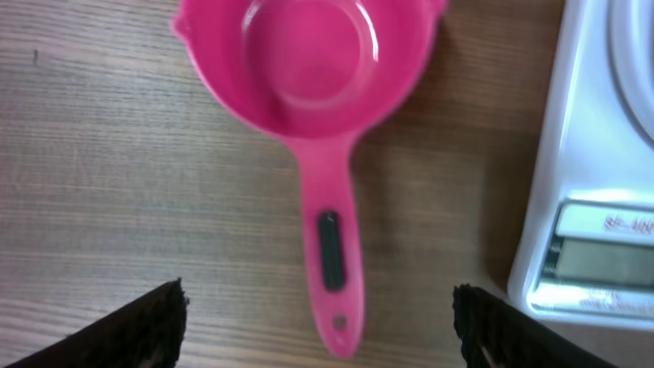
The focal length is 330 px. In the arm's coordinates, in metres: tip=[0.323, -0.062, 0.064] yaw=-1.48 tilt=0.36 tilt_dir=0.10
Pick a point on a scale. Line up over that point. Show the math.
Scale: at (582, 274)
Where the gripper would land: (326, 236)
Gap right in the image ≈ 0.119 m
Gap up in the image ≈ -0.012 m
Image right, in the arm's axes = (cos(yaw), sin(yaw)) = (cos(-1.48), sin(-1.48)) = (0.091, -0.996)
Image up, in the arm's axes = (-sin(yaw), cos(yaw)) = (0.996, 0.091)
Move = gap right × image right + gap up × image up = 0.119 × (0.091, -0.996) + (-0.012) × (0.996, 0.091) = (-0.001, -0.120) m
Goal = tip + move = (0.323, -0.062) + (-0.001, -0.120) = (0.322, -0.182) m
Distance to move = √((-0.001)² + (-0.120)²) = 0.120 m
Lined up already (within 0.02 m)? 0.120 ≥ 0.02, so no
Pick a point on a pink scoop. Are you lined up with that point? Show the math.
Pink scoop: at (310, 64)
Where the gripper would land: (326, 236)
Gap right in the image ≈ -0.009 m
Gap up in the image ≈ 0.084 m
Image right, in the arm's axes = (cos(yaw), sin(yaw)) = (cos(-1.48), sin(-1.48)) = (0.091, -0.996)
Image up, in the arm's axes = (-sin(yaw), cos(yaw)) = (0.996, 0.091)
Move = gap right × image right + gap up × image up = -0.009 × (0.091, -0.996) + 0.084 × (0.996, 0.091) = (0.083, 0.017) m
Goal = tip + move = (0.323, -0.062) + (0.083, 0.017) = (0.406, -0.045) m
Distance to move = √(0.083² + 0.017²) = 0.085 m
Lined up (within 0.02 m)? 0.085 ≥ 0.02, so no
